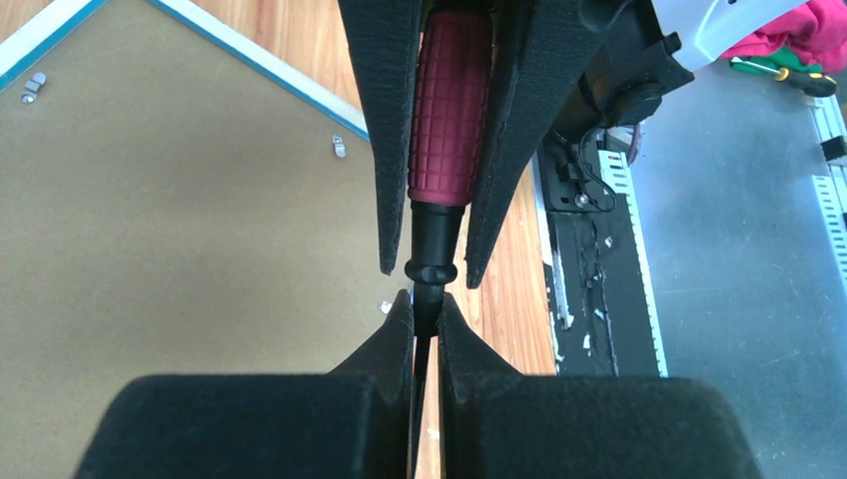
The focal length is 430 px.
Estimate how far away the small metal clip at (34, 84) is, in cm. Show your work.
True size ≈ 2.3 cm
Edges: (24, 102), (41, 73)
Size in pixels = sqrt((41 - 24)^2 + (102 - 73)^2) = 34 px
Distance = focal length * true size / size in pixels = 430 * 2.3 / 34 = 29.1 cm
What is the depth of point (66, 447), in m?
0.249
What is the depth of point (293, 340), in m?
0.308
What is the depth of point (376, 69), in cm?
9.0
